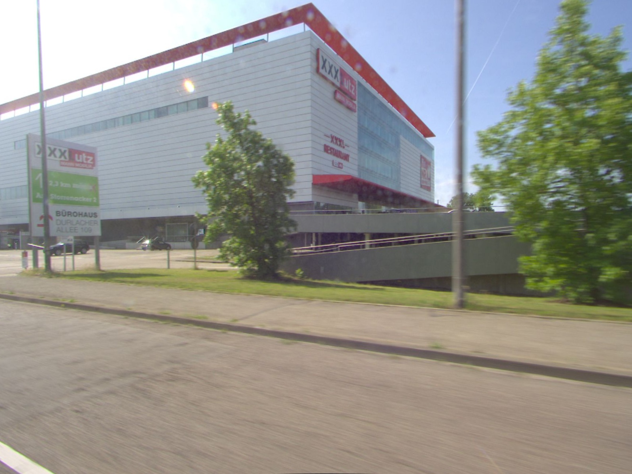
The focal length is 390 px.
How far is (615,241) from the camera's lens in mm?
9883

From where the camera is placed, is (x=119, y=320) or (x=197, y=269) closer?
(x=119, y=320)

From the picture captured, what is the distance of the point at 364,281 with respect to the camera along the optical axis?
16762 millimetres

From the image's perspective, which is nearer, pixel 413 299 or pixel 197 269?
pixel 413 299

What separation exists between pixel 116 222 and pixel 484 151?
73490 millimetres

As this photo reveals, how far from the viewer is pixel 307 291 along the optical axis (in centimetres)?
977

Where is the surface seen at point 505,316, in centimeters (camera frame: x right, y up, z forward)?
(330, -135, 667)

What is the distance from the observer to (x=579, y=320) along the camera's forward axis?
6249 mm

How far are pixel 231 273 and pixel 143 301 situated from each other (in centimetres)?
850

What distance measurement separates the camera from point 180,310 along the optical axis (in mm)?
7948

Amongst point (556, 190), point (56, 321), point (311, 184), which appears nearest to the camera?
point (56, 321)

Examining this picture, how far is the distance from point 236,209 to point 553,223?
1104 centimetres

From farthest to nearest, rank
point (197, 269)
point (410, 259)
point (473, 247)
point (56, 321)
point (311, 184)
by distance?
1. point (311, 184)
2. point (197, 269)
3. point (410, 259)
4. point (473, 247)
5. point (56, 321)

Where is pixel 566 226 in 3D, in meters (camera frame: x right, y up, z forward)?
(6.30, 0.26, 9.62)

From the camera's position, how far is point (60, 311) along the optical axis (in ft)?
27.9

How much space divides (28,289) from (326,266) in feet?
33.9

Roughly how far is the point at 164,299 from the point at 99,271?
30.7 ft

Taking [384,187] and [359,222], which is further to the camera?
[384,187]

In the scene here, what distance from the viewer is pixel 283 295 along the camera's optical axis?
373 inches

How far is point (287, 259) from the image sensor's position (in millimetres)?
17269

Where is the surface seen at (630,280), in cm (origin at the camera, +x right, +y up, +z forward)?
(846, -112, 1022)

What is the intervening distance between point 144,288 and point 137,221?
6355cm

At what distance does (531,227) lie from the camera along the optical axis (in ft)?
34.2
